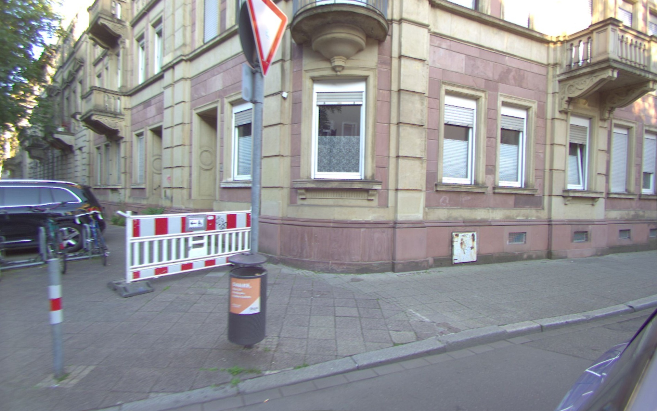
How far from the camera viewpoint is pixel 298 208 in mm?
6536

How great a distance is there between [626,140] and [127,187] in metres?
17.2

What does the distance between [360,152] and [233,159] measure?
3520 millimetres

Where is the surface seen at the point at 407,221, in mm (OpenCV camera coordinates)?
(1579, 356, 6451)

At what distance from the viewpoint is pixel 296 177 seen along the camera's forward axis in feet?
21.8

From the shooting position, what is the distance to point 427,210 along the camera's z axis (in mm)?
6790

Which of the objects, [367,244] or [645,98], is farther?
[645,98]

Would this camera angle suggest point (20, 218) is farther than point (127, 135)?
No

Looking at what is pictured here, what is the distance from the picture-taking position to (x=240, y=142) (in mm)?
8492

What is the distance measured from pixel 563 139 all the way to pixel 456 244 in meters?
4.04

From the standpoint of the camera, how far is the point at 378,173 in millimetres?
6415

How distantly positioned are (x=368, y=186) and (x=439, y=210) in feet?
5.81

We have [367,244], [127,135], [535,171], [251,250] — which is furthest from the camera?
[127,135]

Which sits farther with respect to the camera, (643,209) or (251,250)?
(643,209)

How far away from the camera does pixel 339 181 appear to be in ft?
20.2

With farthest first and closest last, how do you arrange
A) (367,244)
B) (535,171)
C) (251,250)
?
(535,171), (251,250), (367,244)

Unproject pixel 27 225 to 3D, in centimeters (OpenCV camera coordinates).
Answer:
(-664, 52, 762)

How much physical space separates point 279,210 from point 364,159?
1942mm

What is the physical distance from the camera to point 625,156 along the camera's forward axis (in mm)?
9954

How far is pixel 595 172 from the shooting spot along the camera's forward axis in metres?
8.90

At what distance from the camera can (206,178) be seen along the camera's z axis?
9.91 m

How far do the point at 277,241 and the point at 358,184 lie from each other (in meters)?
1.93

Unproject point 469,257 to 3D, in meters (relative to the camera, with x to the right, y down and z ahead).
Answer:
(3.05, 1.12, 7.13)
